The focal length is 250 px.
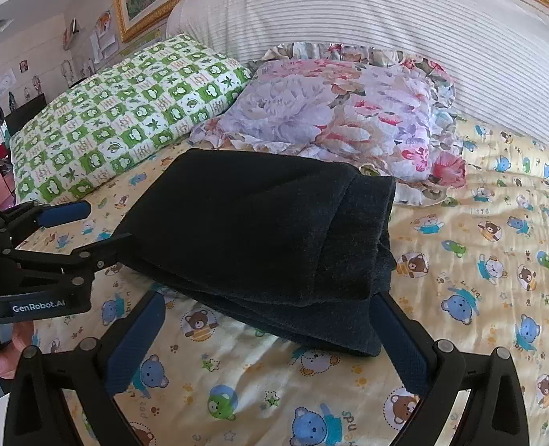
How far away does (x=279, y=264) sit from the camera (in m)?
0.135

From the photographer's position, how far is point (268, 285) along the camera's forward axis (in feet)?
0.435

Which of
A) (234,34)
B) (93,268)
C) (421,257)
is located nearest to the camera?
(93,268)

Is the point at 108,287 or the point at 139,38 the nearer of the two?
the point at 108,287

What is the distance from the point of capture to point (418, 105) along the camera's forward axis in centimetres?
29.3

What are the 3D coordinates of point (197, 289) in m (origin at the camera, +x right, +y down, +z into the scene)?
(-0.055, 0.047, 0.166)

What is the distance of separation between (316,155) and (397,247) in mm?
172

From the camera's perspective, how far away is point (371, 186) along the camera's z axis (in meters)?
0.156

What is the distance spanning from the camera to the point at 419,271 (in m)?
0.183

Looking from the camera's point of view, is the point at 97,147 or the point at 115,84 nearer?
the point at 97,147

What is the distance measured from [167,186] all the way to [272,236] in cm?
12.7

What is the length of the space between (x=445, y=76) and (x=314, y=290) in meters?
0.468

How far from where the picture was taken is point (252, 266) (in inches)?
5.57

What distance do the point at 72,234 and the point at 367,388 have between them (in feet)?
1.337

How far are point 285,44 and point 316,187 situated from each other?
0.452 m

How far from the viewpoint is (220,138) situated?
404 mm

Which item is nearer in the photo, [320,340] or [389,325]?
[389,325]

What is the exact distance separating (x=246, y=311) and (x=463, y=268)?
0.190 metres

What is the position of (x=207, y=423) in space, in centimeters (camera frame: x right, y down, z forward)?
(-4.5, 13.8, 12.2)

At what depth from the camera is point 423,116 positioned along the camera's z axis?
0.946ft

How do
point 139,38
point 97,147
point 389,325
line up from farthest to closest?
1. point 139,38
2. point 97,147
3. point 389,325

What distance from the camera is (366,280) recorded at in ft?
0.388

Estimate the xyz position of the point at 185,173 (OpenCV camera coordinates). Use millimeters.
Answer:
(-83, -46, 218)
